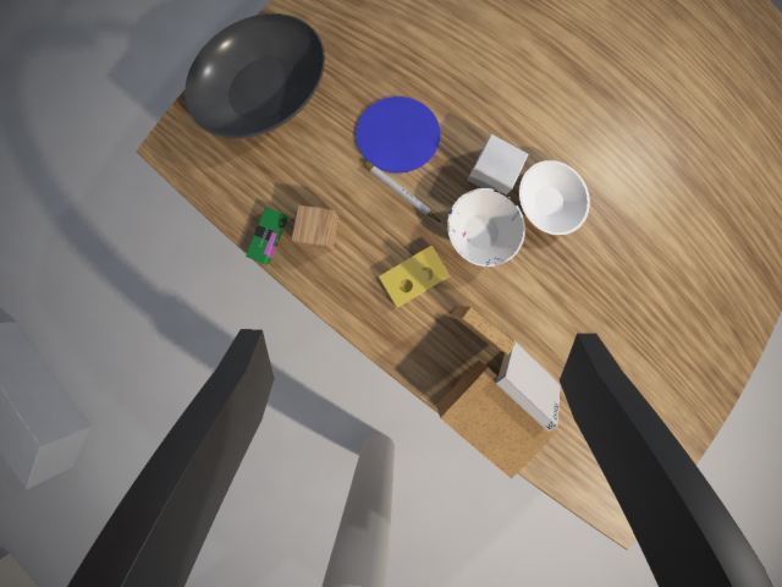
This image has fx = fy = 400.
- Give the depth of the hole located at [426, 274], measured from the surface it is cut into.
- around 0.4 cm
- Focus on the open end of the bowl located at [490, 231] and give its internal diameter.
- around 7.7 cm
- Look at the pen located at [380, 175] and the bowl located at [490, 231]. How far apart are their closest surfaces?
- around 2.0 cm
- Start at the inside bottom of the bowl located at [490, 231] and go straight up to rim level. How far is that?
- around 3.0 cm
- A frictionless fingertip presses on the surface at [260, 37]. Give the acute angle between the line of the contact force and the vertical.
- around 41°
